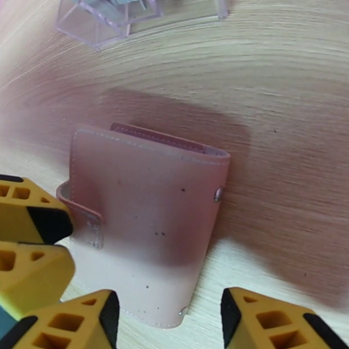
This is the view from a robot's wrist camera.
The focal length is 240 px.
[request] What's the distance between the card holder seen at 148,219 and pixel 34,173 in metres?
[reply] 0.186 meters
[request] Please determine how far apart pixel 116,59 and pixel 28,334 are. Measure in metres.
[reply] 0.149 meters
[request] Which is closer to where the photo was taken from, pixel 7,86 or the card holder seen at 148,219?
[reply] the card holder seen at 148,219
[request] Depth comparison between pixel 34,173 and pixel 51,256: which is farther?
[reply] pixel 34,173
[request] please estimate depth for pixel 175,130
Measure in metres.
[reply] 0.121 meters
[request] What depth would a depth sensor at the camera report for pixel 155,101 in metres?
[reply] 0.125 meters
